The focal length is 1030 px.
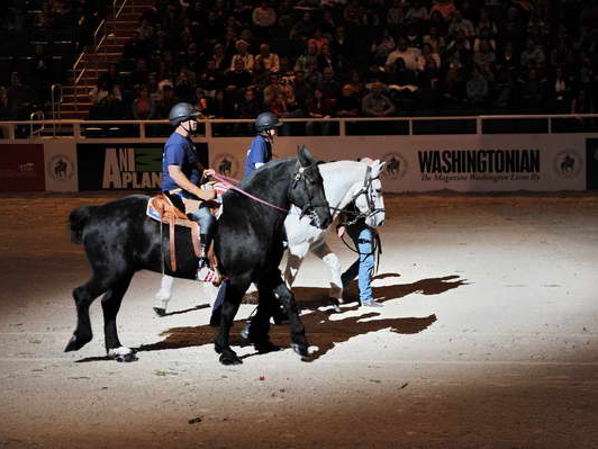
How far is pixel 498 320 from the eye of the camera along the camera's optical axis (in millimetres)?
11151

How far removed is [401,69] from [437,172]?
262cm

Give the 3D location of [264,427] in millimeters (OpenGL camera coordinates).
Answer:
(-249, -1471, -7472)

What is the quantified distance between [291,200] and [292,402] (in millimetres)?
2194

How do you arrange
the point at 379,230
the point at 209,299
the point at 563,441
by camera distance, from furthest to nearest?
the point at 379,230 > the point at 209,299 > the point at 563,441

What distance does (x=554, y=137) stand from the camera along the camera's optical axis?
2333 cm

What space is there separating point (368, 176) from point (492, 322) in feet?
7.14

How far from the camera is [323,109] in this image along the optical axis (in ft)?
78.9

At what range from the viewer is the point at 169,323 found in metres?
11.4

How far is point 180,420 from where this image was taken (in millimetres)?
7677

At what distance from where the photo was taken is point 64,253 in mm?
16193

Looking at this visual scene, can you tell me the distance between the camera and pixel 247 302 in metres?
12.6

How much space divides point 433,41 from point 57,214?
396 inches

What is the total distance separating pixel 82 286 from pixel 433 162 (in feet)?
49.9

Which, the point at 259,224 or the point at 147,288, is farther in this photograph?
the point at 147,288

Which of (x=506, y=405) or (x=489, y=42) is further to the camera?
(x=489, y=42)

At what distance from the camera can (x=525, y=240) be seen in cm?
1681

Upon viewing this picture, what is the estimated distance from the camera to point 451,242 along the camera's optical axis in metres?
16.8

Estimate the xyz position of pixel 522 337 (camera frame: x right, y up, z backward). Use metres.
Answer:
(2.25, -1.13, -10.33)

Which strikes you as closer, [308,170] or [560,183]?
[308,170]

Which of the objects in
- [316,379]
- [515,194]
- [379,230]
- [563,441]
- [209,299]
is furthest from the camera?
[515,194]

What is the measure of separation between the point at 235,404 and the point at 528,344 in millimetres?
3338

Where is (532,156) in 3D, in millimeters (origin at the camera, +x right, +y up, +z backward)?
(5331, 1542, -23433)
